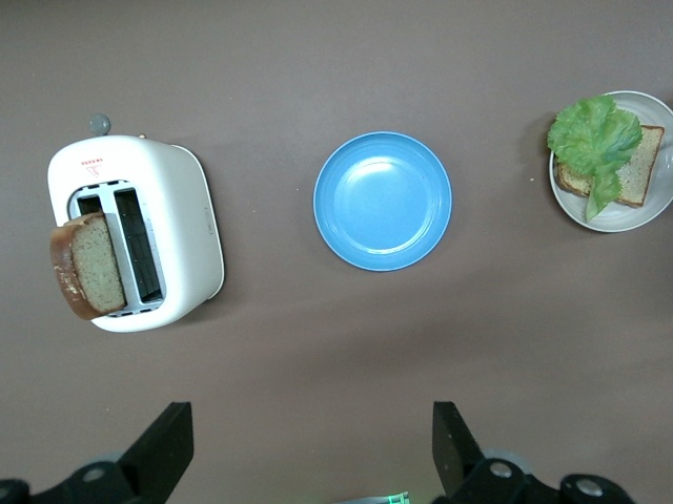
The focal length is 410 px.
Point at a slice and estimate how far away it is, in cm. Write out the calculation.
Location: (82, 252)
Edges: (73, 220), (98, 316)
Size in pixels = sqrt((98 - 73)^2 + (316 - 220)^2) = 99 px
Physical size ≈ 10.1 cm
Distance from the camera = focal length * physical size / size in pixels = 410 * 10.1 / 99 = 41.8 cm
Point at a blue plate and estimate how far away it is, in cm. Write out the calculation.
Location: (382, 196)
Edges: (382, 131), (382, 270)
Size in pixels = 270 - 131 = 139 px
Physical size ≈ 20.0 cm
Distance from the camera = focal length * physical size / size in pixels = 410 * 20.0 / 139 = 59.0 cm
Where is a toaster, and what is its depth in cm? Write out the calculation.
Location: (148, 186)
Edges: (114, 135), (162, 325)
Size in pixels = sqrt((162 - 114)^2 + (325 - 135)^2) = 196 px
Physical size ≈ 21.6 cm
Distance from the camera = focal length * physical size / size in pixels = 410 * 21.6 / 196 = 45.2 cm
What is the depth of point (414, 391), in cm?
65.4
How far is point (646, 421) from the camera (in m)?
0.663
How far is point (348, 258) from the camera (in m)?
0.603
